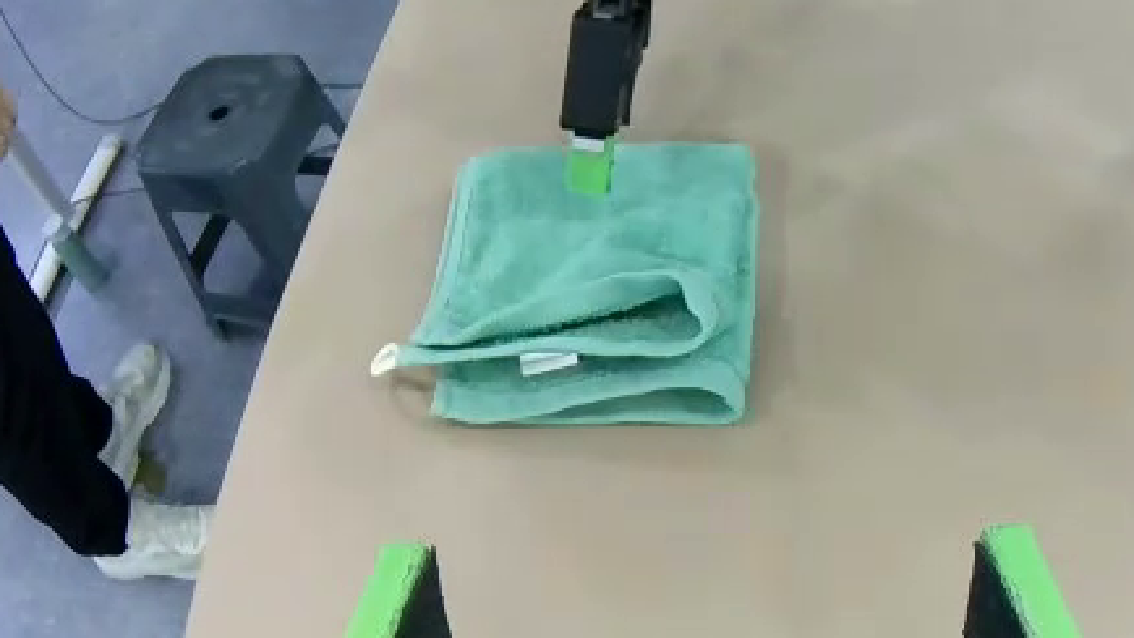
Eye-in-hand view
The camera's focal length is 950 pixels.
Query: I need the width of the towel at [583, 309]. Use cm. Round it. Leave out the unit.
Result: 18
